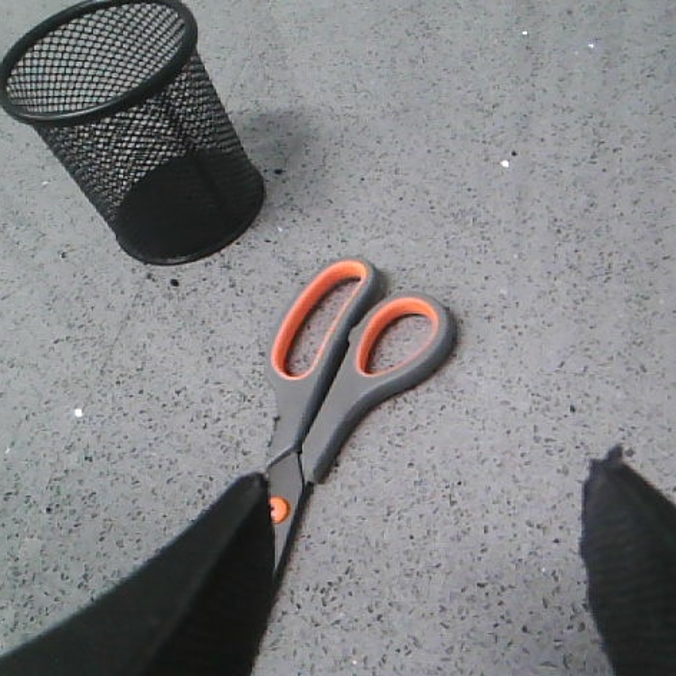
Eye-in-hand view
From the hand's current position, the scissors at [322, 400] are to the left.
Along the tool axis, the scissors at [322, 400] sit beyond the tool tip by 16.3 cm.
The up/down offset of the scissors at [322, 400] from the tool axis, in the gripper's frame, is 5.8 cm down.
